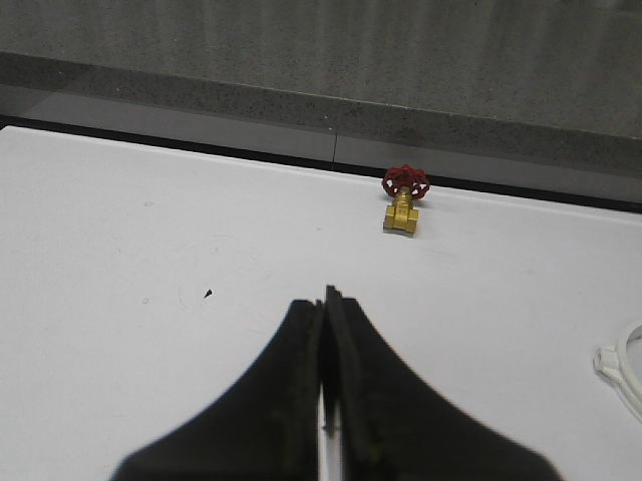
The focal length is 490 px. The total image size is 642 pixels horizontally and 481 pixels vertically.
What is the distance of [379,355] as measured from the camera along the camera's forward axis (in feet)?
0.301

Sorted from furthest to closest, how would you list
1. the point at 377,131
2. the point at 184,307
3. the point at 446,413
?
the point at 377,131 → the point at 184,307 → the point at 446,413

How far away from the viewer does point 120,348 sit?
1.253 feet

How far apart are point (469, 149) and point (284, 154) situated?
22.0 centimetres

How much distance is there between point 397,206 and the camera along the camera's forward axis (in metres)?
0.520

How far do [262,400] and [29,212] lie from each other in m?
0.519

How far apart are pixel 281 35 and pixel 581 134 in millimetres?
411

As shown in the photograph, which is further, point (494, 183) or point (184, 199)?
point (494, 183)

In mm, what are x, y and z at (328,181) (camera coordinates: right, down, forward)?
(8, -44, 590)

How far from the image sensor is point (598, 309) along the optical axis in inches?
17.67

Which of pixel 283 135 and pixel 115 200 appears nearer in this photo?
pixel 115 200

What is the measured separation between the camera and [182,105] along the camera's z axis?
0.584 meters

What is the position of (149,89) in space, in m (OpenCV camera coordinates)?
(-0.200, -0.150, 0.576)

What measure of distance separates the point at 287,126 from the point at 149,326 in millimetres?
284

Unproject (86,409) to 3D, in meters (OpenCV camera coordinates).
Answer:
(-0.161, 0.131, 0.340)

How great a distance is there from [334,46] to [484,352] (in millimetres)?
460

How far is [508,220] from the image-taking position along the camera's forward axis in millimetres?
549

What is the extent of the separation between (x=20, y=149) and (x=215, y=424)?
0.645 meters

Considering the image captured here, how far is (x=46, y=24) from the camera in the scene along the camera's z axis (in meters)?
0.670

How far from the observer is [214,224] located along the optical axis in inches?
20.12

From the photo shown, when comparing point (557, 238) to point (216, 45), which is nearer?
point (557, 238)

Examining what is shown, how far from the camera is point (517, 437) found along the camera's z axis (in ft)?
1.134

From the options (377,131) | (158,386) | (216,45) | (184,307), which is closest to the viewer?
(158,386)
